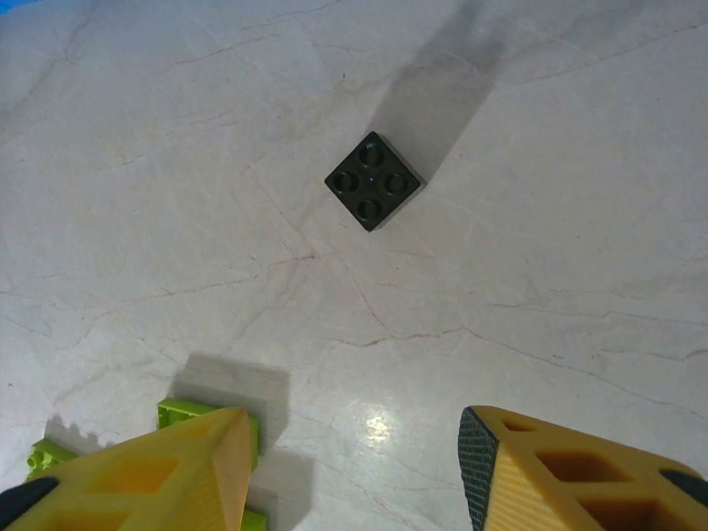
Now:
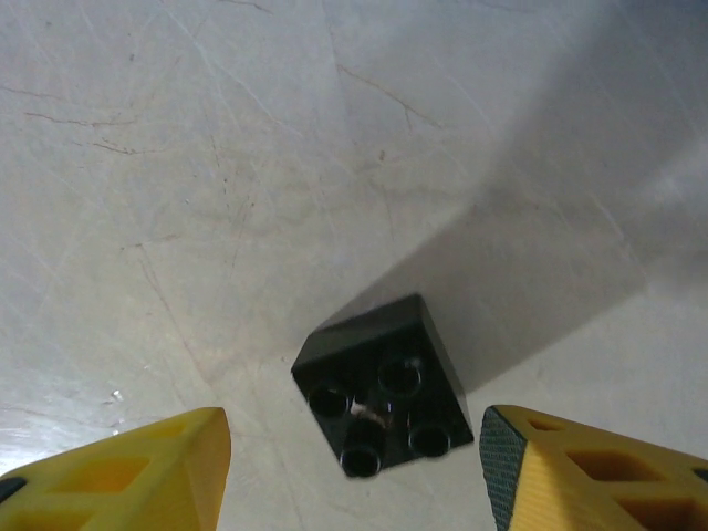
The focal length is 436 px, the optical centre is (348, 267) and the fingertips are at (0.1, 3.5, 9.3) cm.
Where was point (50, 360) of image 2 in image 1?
[219, 249]
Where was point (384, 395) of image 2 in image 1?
[366, 172]
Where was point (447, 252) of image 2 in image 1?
[389, 109]
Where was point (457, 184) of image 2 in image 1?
[382, 73]
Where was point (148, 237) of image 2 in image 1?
[252, 161]
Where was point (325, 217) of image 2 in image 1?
[328, 115]
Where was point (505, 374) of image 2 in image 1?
[443, 164]
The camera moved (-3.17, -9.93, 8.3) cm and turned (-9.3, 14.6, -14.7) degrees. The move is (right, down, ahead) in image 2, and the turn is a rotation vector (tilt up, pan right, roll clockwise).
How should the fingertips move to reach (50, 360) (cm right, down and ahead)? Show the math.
Match in image 1: (219, 249)
Lens distortion: small
Corrected for the turn = (219, 249) rotated by (9.3, -14.6, 14.7) degrees = (101, 118)
Parallax in y = 118 - 360 = -242 px
Pixels from centre = 118 - 267 = -149 px
Depth = (focal length × move down - pixels from centre × move ahead) / parallax = (436 × (-9.93) - (-149) × 8.3) / (-242) = (-4329.48 - (-1236.7)) / (-242) = -3092.78 / (-242) = 12.8 cm
Right of the camera ≈ -8.9 cm
Down from the camera ≈ 2.8 cm
Offset = (right, down, depth) - fingertips = (-8.9, 2.8, 12.8) - (0.1, 3.5, 9.3) = (-9.0, -0.7, 3.5) cm
Between the fingers? no
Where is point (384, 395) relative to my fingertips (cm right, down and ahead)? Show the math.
Match in image 1: (366, 172)
Lens distortion: small
Corrected for the turn = (366, 172) rotated by (9.3, -14.6, 14.7) degrees = (288, 86)
Parallax in y = 86 - 395 = -309 px
Pixels from centre = 86 - 267 = -181 px
Depth = (focal length × move down - pixels from centre × move ahead) / parallax = (436 × (-9.93) - (-181) × 8.3) / (-309) = (-4329.48 - (-1502.3)) / (-309) = -2827.18 / (-309) = 9.1 cm
Right of the camera = (x - centre x) × depth / focal length = (384 - 348) × 9.1 / 436 = 0.8 cm
Down from the camera = (y - centre y) × depth / focal length = (395 - 267) × 9.1 / 436 = 2.7 cm
Offset = (right, down, depth) - fingertips = (0.8, 2.7, 9.1) - (0.1, 3.5, 9.3) = (0.7, -0.8, -0.2) cm
Between the fingers? yes
